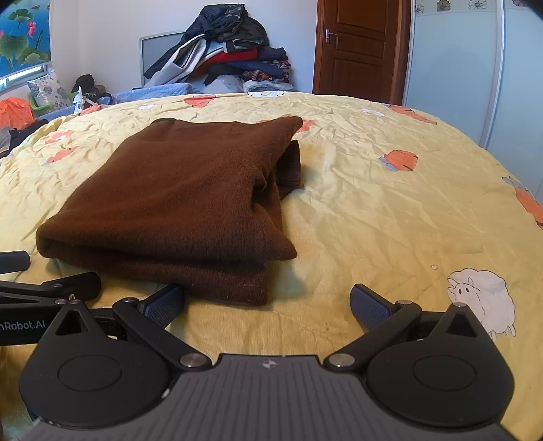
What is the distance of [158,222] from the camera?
0.459 ft

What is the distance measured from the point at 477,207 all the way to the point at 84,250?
381mm

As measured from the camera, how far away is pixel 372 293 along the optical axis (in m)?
0.112

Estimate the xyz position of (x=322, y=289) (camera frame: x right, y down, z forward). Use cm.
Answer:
(3.3, 3.7, 14.7)

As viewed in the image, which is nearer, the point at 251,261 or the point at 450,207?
the point at 251,261

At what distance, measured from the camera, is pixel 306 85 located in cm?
215.3

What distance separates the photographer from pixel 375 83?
2079 millimetres

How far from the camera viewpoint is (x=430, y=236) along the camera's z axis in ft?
0.595

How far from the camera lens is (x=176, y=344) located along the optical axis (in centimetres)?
6.2

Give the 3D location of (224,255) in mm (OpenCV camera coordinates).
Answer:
(-23, 15, 133)

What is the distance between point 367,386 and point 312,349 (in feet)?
0.239

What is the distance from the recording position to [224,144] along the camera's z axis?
201 mm

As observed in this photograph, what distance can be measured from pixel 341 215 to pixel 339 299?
8.3 centimetres

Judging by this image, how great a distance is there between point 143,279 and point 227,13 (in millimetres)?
2308

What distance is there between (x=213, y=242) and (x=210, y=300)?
0.035 meters

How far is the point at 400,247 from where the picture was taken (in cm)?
17.3

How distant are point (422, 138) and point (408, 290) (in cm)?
38.2

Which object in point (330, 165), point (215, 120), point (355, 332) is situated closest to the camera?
point (355, 332)

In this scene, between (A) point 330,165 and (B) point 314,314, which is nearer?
(B) point 314,314

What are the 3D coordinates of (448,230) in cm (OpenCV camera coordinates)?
(16.3, 0.3, 18.8)

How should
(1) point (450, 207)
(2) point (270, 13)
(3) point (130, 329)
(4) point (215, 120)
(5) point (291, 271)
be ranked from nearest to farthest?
(3) point (130, 329) → (5) point (291, 271) → (1) point (450, 207) → (4) point (215, 120) → (2) point (270, 13)

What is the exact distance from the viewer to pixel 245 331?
0.124 meters

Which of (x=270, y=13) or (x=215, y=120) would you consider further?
(x=270, y=13)
